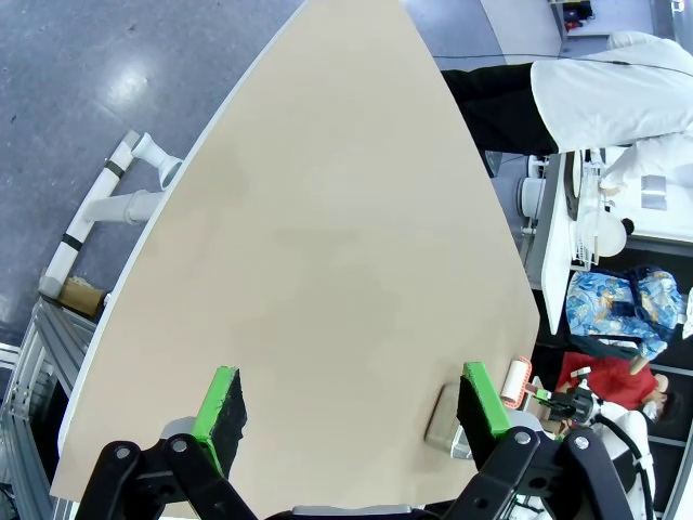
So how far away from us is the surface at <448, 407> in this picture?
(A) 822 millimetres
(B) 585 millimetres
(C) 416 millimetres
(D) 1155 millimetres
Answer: B
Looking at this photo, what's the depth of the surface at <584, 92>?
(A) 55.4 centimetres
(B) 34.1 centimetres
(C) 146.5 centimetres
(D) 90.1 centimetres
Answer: D
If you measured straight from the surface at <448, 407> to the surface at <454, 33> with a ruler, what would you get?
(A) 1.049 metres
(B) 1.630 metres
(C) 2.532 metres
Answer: C
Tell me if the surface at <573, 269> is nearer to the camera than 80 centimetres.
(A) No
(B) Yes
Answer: A
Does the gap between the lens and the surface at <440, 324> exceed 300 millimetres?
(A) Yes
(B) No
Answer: A
